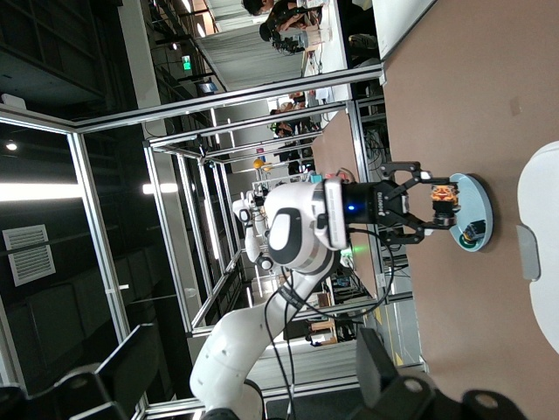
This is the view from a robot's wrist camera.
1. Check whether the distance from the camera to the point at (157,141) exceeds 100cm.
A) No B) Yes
B) Yes
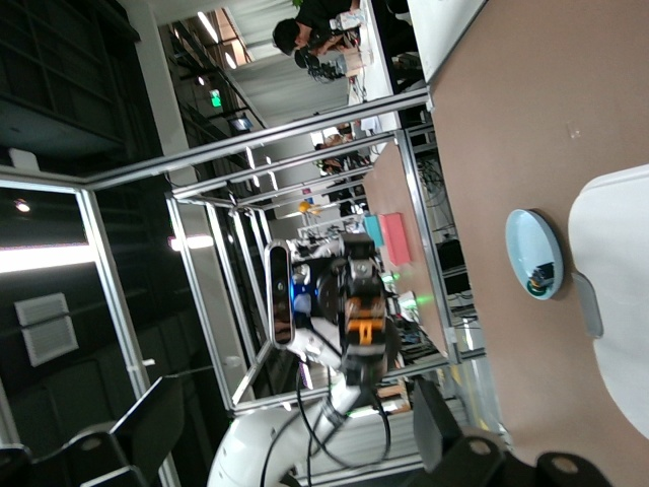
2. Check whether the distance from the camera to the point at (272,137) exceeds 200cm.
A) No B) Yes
A) No
